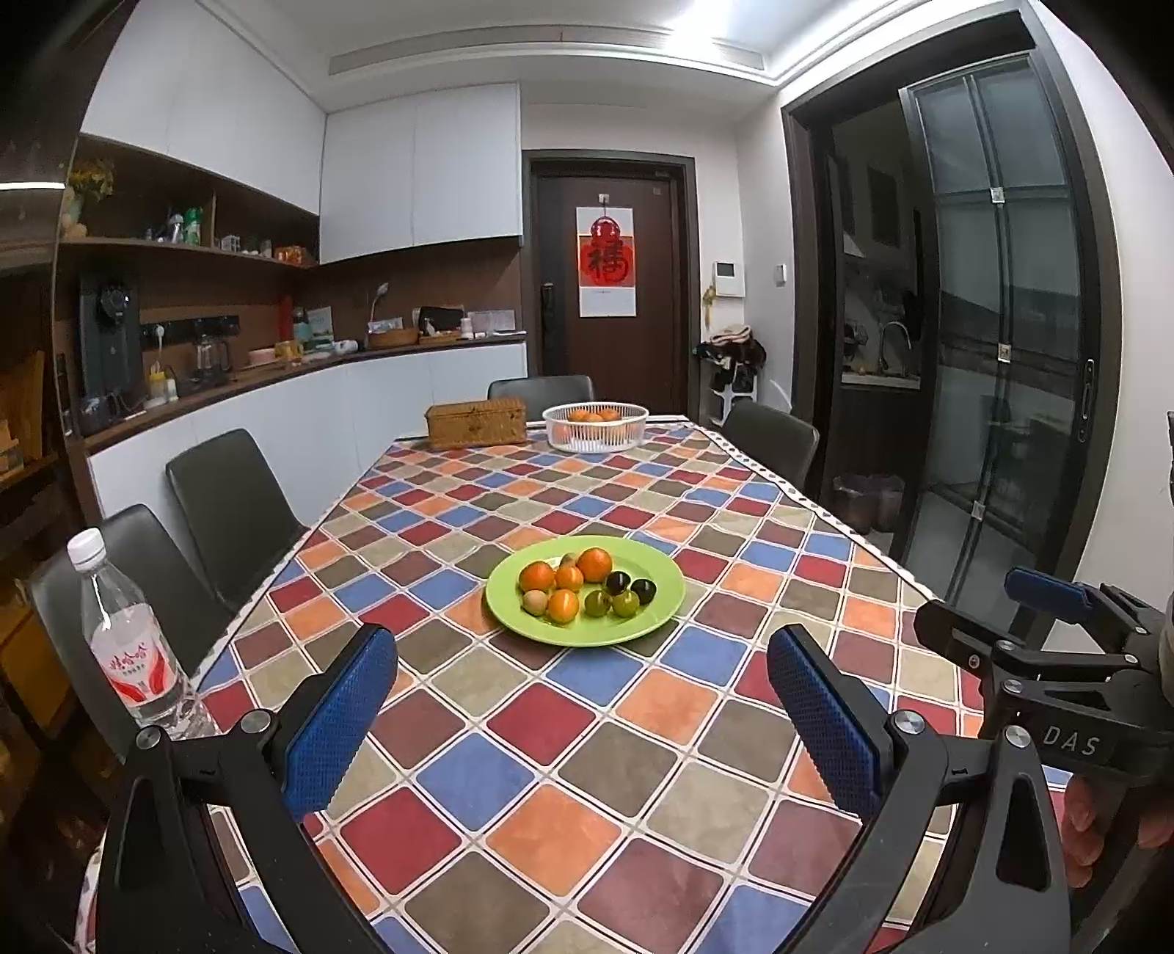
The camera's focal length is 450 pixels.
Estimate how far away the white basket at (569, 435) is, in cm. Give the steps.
Physical span ≈ 23.2 cm
Edge pixels: (546, 427), (644, 427)
Span in pixels = 644 − 546 = 98 px
Distance = focal length × physical span ÷ span in pixels = 450 × 23.2 ÷ 98 = 106.5 cm
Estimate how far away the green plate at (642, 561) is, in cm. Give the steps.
Physical span ≈ 21.7 cm
Edge pixels: (486, 591), (684, 591)
Span in pixels = 684 − 486 = 198 px
Distance = focal length × physical span ÷ span in pixels = 450 × 21.7 ÷ 198 = 49.3 cm
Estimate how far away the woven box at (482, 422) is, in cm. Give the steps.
Physical span ≈ 24.7 cm
Edge pixels: (428, 427), (524, 419)
Span in pixels = √((524 − 428)² + (427 − 419)²) = 96 px
Distance = focal length × physical span ÷ span in pixels = 450 × 24.7 ÷ 96 = 115.8 cm
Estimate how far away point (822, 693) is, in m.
0.08
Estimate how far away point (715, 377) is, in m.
2.34
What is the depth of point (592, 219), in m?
2.24
